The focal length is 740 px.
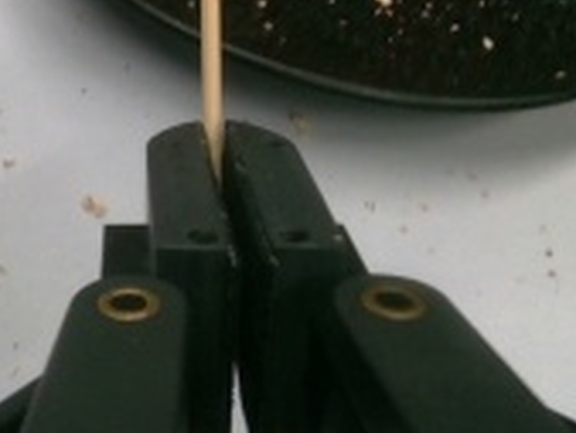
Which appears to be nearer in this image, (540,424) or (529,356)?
(540,424)

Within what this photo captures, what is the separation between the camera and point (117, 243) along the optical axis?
0.089 m

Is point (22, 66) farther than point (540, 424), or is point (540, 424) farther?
point (22, 66)

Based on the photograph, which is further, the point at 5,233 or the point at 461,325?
the point at 5,233

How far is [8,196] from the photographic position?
6.07 inches

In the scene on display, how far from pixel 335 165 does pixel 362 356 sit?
119 mm

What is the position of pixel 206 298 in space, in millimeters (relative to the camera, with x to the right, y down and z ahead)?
(-9, 9, 80)

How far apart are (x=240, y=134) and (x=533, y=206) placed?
4.34 inches

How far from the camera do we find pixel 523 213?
0.192 metres

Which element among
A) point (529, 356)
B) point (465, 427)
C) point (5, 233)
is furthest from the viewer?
point (529, 356)

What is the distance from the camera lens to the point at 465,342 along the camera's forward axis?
0.230 ft

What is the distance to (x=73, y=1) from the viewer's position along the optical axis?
0.189 metres

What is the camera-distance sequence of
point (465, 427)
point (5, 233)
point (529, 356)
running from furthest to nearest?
point (529, 356), point (5, 233), point (465, 427)

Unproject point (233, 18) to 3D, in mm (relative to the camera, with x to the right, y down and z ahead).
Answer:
(-13, -48, 178)

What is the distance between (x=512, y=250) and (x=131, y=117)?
3.68 inches

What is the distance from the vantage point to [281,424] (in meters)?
0.083

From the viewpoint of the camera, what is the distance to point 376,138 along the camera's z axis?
0.630ft

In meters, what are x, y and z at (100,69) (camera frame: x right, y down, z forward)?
(-0.047, -0.037, 0.180)

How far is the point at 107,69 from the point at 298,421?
122mm

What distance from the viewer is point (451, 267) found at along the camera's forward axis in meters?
0.177

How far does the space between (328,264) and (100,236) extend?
0.089m

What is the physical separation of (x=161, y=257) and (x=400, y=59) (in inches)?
4.77

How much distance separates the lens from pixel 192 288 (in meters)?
0.079
